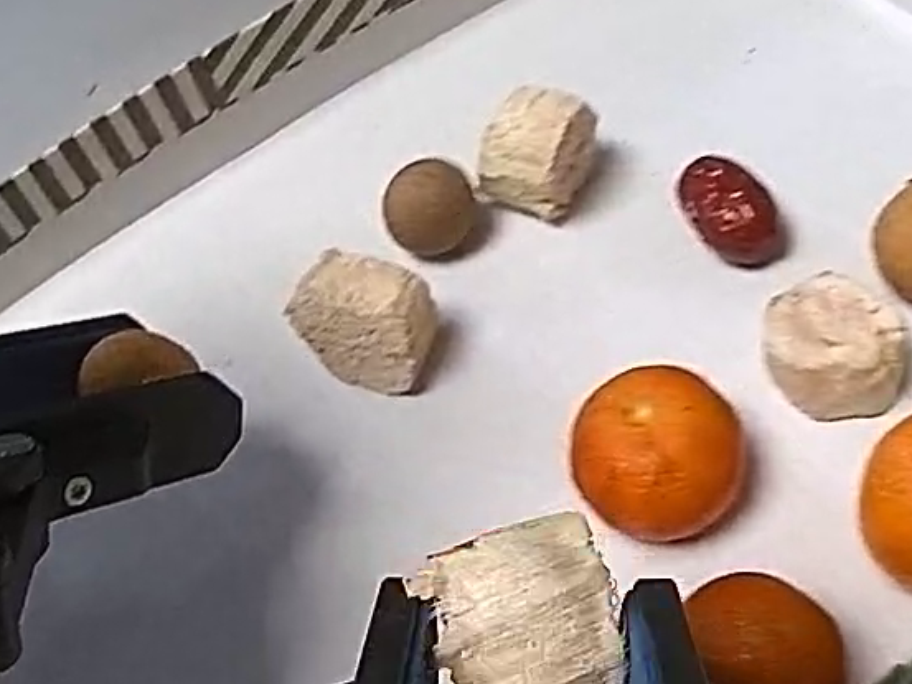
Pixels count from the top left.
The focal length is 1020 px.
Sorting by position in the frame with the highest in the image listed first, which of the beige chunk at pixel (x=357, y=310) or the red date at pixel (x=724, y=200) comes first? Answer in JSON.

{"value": "the red date"}

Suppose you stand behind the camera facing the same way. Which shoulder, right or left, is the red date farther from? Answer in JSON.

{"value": "left"}

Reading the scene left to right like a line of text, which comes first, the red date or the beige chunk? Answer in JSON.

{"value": "the beige chunk"}

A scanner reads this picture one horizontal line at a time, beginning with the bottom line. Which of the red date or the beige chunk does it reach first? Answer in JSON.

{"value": "the beige chunk"}

